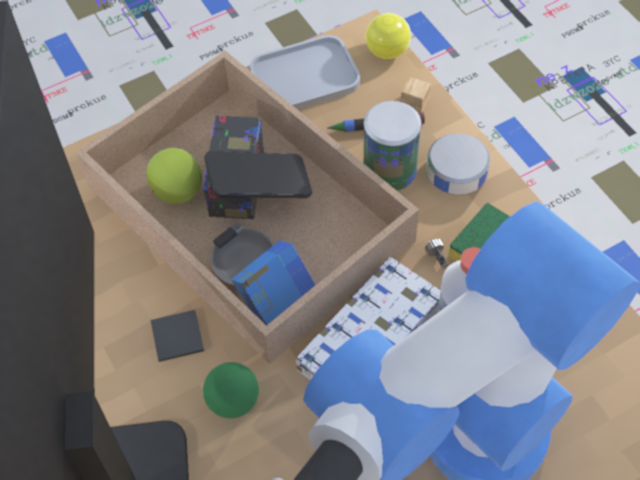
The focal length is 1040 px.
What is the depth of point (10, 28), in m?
0.914
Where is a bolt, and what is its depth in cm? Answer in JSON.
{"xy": [436, 251], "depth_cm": 135.0}
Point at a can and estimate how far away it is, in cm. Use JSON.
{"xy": [457, 164], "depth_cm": 140.2}
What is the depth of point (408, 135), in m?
1.336
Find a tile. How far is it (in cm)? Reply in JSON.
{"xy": [177, 335], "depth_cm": 130.2}
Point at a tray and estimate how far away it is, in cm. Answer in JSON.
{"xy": [308, 71], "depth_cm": 154.1}
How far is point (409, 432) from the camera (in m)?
1.001
